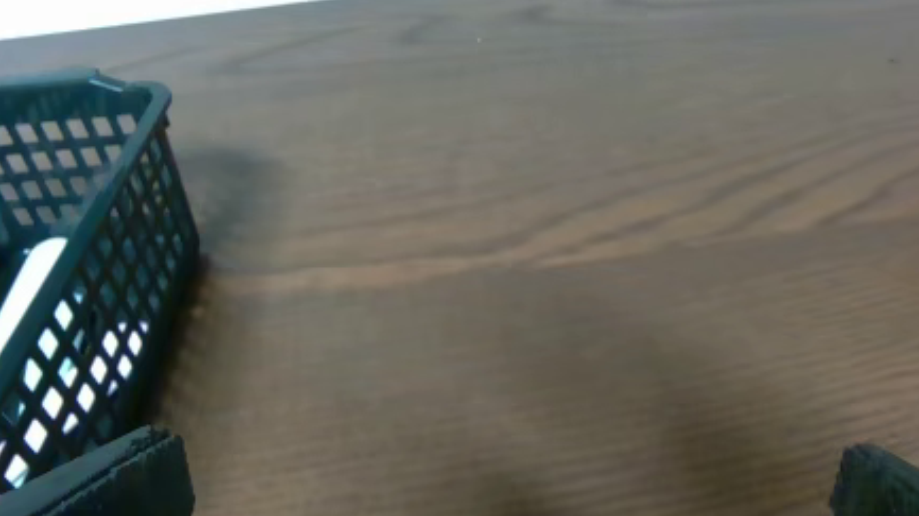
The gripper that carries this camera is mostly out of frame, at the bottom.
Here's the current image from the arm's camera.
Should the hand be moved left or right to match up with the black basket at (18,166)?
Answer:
left
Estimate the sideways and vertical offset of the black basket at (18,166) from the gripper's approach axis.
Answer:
left by 24.3 cm, down by 3.7 cm
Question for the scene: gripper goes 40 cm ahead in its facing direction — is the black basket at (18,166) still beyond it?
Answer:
no
